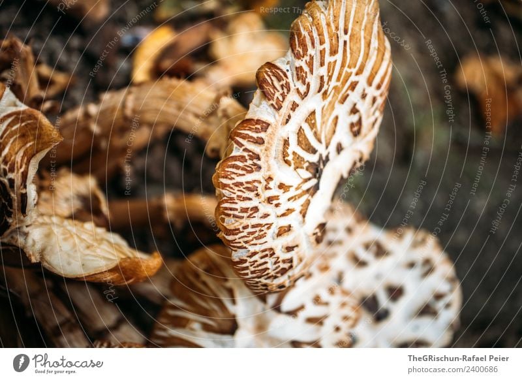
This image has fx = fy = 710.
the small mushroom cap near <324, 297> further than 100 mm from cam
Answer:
yes
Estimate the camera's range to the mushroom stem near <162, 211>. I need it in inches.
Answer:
8.0 in
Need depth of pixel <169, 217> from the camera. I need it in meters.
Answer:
0.204 m
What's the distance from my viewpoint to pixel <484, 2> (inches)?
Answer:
8.2 in
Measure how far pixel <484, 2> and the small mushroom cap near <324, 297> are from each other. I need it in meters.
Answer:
0.099 m
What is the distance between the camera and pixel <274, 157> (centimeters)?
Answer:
15.3 cm
